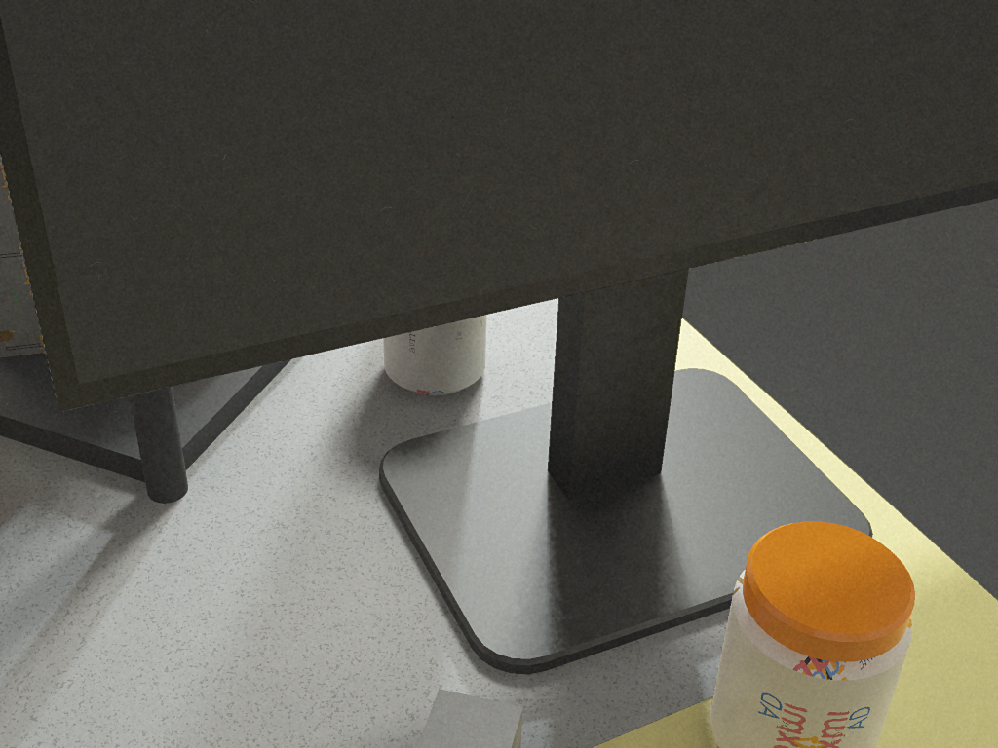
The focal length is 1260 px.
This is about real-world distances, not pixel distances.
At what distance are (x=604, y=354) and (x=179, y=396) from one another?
25.0 centimetres

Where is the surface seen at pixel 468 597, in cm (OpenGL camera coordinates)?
(-1.4, -10.5, -59.5)

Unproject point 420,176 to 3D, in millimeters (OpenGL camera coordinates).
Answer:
(-31, 77, -493)

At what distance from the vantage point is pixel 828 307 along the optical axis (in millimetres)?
2154

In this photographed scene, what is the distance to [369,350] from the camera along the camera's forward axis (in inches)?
30.38

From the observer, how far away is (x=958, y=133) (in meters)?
0.606

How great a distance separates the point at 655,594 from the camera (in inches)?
23.62

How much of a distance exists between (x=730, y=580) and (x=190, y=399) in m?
0.310

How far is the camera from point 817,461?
0.699 metres

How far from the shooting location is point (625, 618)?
23.11 inches

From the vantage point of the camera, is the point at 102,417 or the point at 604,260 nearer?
the point at 604,260

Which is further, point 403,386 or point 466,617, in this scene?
point 403,386

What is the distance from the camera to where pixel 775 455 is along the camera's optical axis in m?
0.686

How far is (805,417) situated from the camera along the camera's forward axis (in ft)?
6.256

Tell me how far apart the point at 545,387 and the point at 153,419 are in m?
0.233

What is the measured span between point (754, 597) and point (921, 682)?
0.142m

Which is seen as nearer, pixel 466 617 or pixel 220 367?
pixel 220 367

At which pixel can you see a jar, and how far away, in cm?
(813, 641), 46.9 cm
